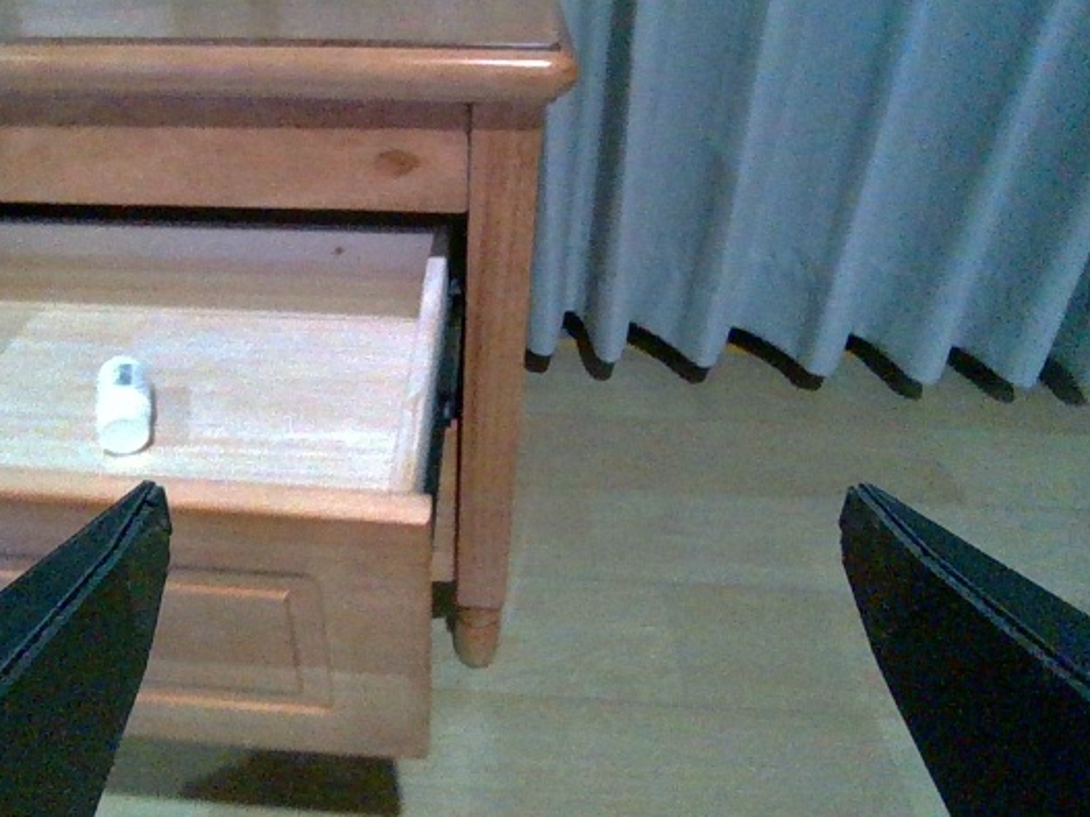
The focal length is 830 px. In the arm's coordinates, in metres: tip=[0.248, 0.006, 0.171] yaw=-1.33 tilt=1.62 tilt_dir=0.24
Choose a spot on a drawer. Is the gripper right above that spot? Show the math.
Drawer: pixel (288, 590)
Where the gripper would land: below the picture
Offset right in the picture ≈ -0.067 m
Offset up in the picture ≈ 0.147 m
Picture right, in the arm's axes = (cos(yaw), sin(yaw)) = (cos(-1.33), sin(-1.33)) = (0.238, -0.971)
Picture up, in the arm's axes = (-sin(yaw), cos(yaw)) = (0.971, 0.238)
Move = offset right × picture right + offset up × picture up = -0.067 × (0.238, -0.971) + 0.147 × (0.971, 0.238) = (0.127, 0.100) m
Goal = tip + move = (0.248, 0.006) + (0.127, 0.100) = (0.375, 0.106) m
Length of the move = √(0.127² + 0.100²) = 0.162 m
Lined up (within 0.02 m)? 0.162 ≥ 0.02, so no
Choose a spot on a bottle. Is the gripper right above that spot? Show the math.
Bottle: pixel (127, 404)
Where the gripper would land: below the picture
Offset right in the picture ≈ -0.163 m
Offset up in the picture ≈ 0.259 m
Picture right, in the arm's axes = (cos(yaw), sin(yaw)) = (cos(-1.33), sin(-1.33)) = (0.238, -0.971)
Picture up, in the arm's axes = (-sin(yaw), cos(yaw)) = (0.971, 0.238)
Move = offset right × picture right + offset up × picture up = -0.163 × (0.238, -0.971) + 0.259 × (0.971, 0.238) = (0.213, 0.220) m
Goal = tip + move = (0.248, 0.006) + (0.213, 0.220) = (0.461, 0.226) m
Length of the move = √(0.213² + 0.220²) = 0.306 m
Lined up (within 0.02 m)? 0.306 ≥ 0.02, so no
